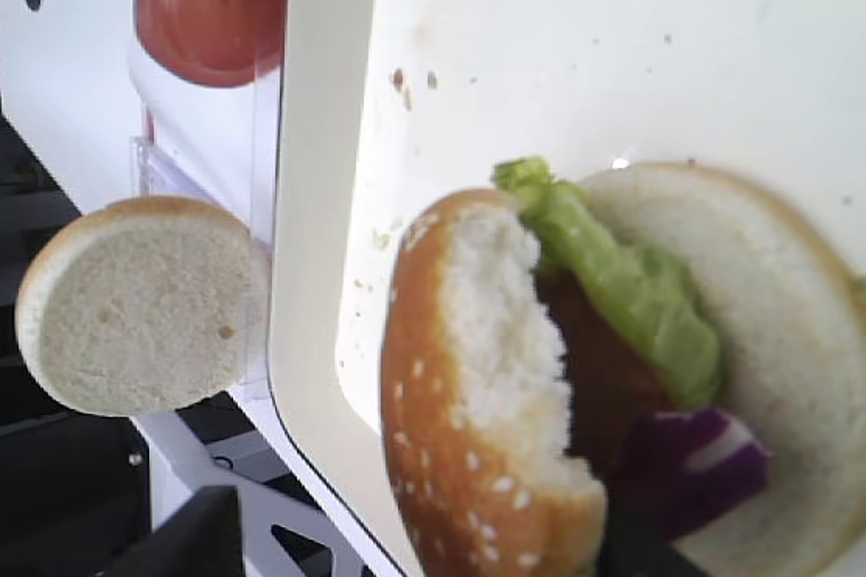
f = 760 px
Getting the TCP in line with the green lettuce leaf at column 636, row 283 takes 0.04 metres to the right and 0.04 metres up.
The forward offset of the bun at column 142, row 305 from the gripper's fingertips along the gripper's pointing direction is 0.17 metres.
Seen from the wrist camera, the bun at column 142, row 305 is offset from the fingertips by 0.10 metres to the left.
